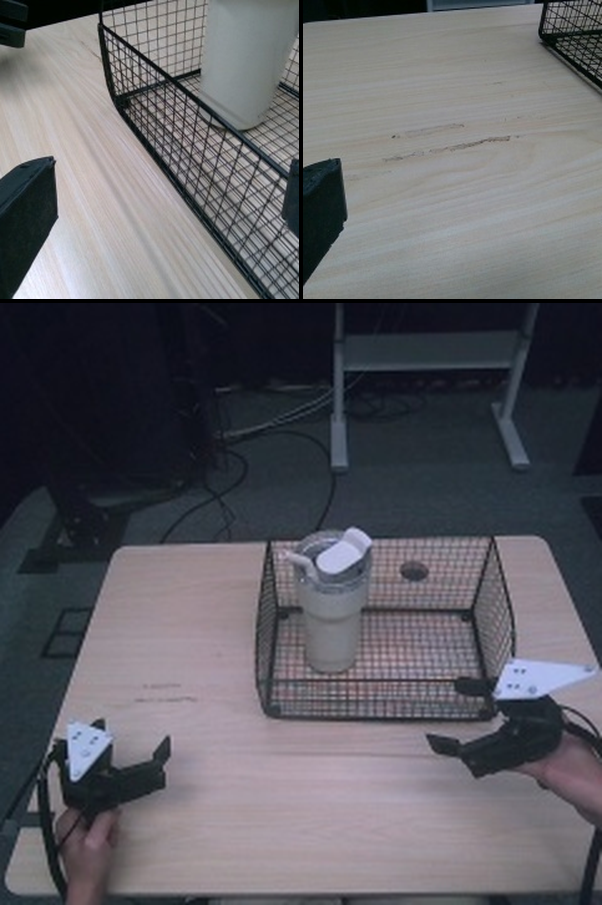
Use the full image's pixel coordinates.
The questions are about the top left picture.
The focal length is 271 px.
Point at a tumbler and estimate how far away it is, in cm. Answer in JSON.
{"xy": [253, 56], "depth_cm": 22.5}
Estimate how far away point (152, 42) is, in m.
0.456
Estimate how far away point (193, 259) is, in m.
0.202
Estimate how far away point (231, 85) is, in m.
0.250
